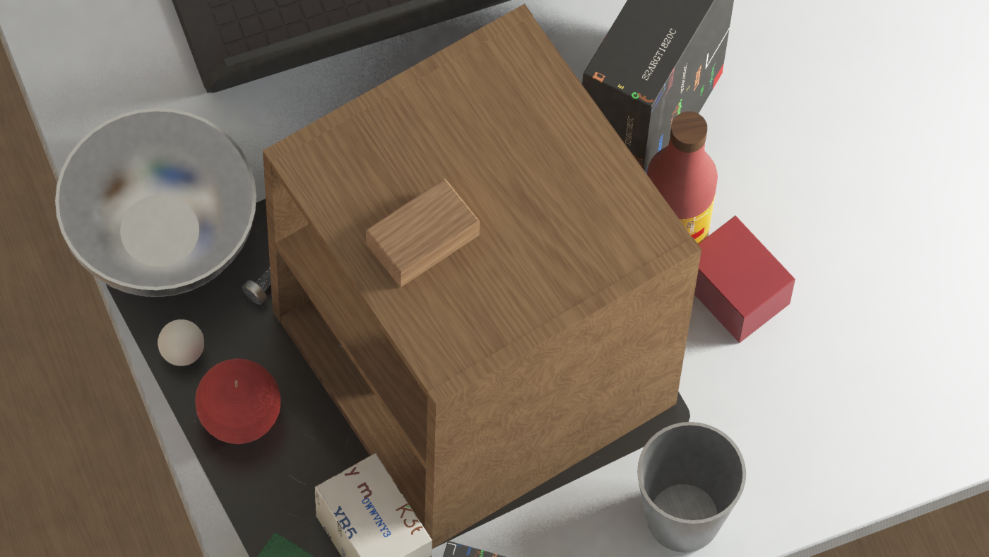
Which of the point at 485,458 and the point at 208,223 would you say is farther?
the point at 208,223

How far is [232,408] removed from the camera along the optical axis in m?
3.552

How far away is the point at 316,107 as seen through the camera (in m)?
3.739

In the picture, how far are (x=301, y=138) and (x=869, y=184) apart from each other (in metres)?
0.600

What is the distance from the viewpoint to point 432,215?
331.2 cm

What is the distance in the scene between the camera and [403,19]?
3632mm

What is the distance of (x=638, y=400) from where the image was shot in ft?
11.689

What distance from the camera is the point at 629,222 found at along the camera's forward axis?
3.345m

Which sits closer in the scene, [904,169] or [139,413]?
[904,169]

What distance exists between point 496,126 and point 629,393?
0.289 metres

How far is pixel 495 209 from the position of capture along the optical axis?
10.979ft

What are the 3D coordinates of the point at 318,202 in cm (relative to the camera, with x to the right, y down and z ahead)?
(-13.9, -6.0, 334.5)

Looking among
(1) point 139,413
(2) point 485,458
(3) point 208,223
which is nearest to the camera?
(2) point 485,458

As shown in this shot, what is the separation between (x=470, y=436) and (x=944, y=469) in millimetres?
464

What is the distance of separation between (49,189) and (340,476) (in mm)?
1041

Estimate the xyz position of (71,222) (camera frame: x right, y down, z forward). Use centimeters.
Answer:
(-36.5, -4.9, 364.6)

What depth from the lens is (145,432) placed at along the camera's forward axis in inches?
171.61
